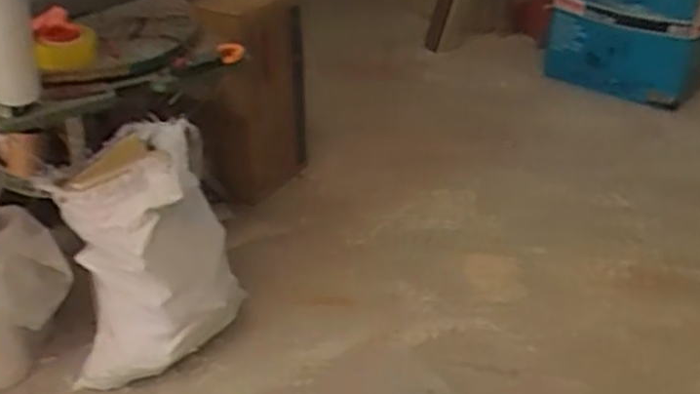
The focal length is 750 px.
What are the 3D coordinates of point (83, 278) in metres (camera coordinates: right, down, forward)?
(-0.713, 0.217, 2.052)

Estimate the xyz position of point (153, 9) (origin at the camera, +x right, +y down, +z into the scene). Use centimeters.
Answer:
(-52.3, -50.1, 199.9)

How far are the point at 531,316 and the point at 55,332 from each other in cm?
124.2

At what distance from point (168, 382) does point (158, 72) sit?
2.394 ft

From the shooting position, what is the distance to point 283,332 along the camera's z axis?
1.936m

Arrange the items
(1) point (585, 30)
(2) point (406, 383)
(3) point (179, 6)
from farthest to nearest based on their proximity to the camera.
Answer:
(1) point (585, 30), (3) point (179, 6), (2) point (406, 383)

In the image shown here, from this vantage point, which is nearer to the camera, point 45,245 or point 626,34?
point 45,245

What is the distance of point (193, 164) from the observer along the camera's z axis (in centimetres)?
185.4

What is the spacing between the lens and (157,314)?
172.4cm

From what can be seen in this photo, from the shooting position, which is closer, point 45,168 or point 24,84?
point 24,84

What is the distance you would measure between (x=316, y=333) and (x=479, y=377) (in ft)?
1.392

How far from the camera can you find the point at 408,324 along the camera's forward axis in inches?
76.42

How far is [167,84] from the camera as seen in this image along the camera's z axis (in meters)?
1.795

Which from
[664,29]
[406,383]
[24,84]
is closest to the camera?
[24,84]

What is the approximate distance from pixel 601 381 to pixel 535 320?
0.238 meters

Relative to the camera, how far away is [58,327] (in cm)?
201.6

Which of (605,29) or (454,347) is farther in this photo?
(605,29)

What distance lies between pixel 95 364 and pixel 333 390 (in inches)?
22.31

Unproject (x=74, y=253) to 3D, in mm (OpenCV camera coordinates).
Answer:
(-690, 139, 1919)

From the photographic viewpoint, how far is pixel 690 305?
5.998 feet

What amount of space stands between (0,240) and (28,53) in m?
0.473

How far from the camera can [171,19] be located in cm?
194.7

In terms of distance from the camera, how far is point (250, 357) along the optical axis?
6.156 ft
